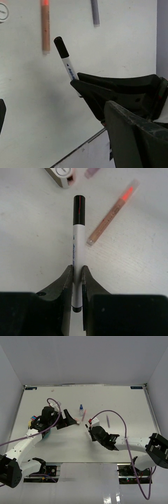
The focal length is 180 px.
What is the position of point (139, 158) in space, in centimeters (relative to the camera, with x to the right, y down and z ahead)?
(2.5, 3.4, 8.7)

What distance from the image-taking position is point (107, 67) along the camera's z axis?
47.6 centimetres

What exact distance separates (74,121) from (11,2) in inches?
10.53

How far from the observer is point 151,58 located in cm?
67.6

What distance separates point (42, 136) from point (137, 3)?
0.455 metres

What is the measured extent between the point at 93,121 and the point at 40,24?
267 mm

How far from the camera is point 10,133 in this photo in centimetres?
28.8

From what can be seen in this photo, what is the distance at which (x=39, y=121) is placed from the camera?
0.331m

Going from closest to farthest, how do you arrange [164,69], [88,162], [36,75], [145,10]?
[36,75], [88,162], [145,10], [164,69]

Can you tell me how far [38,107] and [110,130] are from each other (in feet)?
0.703

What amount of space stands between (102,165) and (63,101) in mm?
262

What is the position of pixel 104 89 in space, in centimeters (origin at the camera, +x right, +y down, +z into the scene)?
(2.8, 0.8, 26.5)

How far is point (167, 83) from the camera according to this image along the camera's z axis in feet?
0.828

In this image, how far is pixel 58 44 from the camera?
248mm

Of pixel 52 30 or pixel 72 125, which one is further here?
pixel 72 125

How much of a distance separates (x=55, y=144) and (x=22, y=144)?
8.0cm

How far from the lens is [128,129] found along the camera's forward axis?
100mm

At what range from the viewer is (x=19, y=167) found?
309 millimetres

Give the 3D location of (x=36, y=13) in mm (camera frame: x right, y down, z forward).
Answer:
(-79, -116, 295)

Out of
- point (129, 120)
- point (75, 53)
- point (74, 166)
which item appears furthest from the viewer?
point (74, 166)

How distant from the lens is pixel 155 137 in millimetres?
77

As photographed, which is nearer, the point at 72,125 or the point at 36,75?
the point at 36,75

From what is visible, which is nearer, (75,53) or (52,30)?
(52,30)
